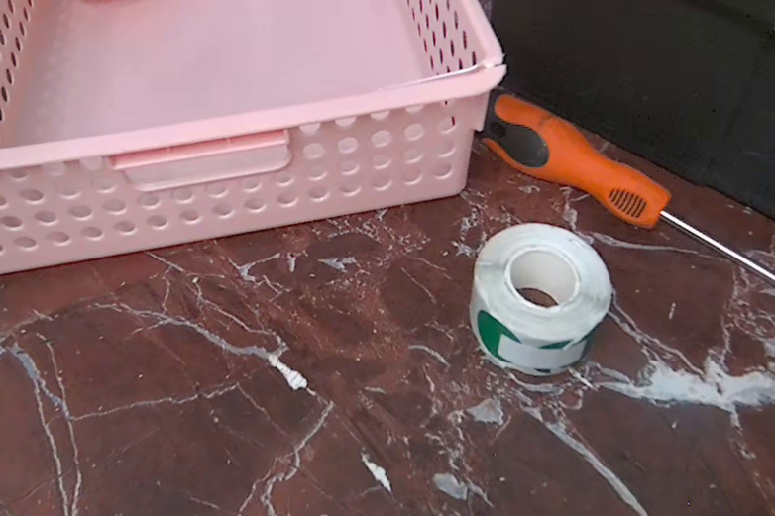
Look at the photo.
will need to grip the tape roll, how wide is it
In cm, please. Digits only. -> 5.2
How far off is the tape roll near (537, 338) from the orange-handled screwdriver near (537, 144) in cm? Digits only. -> 10.2
